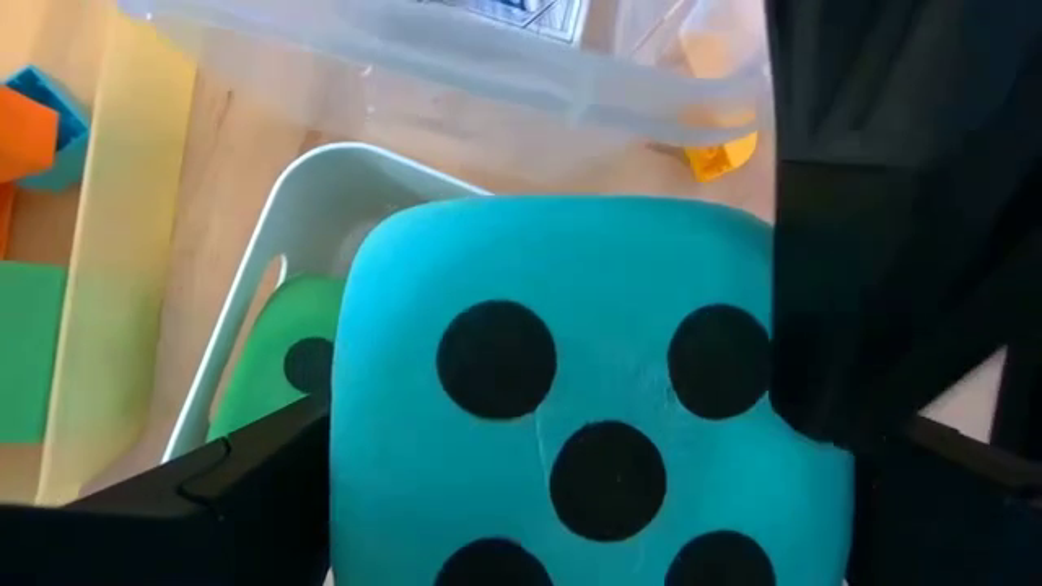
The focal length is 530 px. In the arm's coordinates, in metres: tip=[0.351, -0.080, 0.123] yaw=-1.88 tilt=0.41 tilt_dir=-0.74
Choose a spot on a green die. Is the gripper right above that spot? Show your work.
Green die: at (287, 367)
Going straight down, the gripper lands at: (574, 389)
Offset right in the picture: about -0.071 m
Offset up in the picture: about 0.001 m
Picture right, in the arm's axes = (cos(yaw), sin(yaw)) = (cos(-1.88), sin(-1.88)) = (-0.304, -0.953)
Picture up, in the arm's axes = (-sin(yaw), cos(yaw)) = (0.953, -0.304)
Move = offset right * picture right + offset up * picture up = -0.071 * (-0.304, -0.953) + 0.001 * (0.953, -0.304) = (0.023, 0.067) m
New position = tip + move = (0.351, -0.080) + (0.023, 0.067) = (0.374, -0.013) m
Distance to move = sqrt(0.023^2 + 0.067^2) = 0.071 m
Lined up (within 0.02 m)? 0.071 >= 0.02, so no
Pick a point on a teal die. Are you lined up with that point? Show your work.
Teal die: at (595, 425)
Going straight down, the gripper lands at: (574, 389)
Offset right in the picture: about -0.006 m, ignoring height (the point only appears right of the landing spot because of the viewpoint)
Offset up in the picture: about 0.000 m
Picture right, in the arm's axes = (cos(yaw), sin(yaw)) = (cos(-1.88), sin(-1.88)) = (-0.304, -0.953)
Picture up, in the arm's axes = (-sin(yaw), cos(yaw)) = (0.953, -0.304)
Move = offset right * picture right + offset up * picture up = -0.006 * (-0.304, -0.953) + 0.000 * (0.953, -0.304) = (0.002, 0.006) m
New position = tip + move = (0.351, -0.080) + (0.002, 0.006) = (0.353, -0.074) m
Distance to move = sqrt(0.002^2 + 0.006^2) = 0.006 m
Lined up (within 0.02 m)? 0.006 < 0.02, so yes
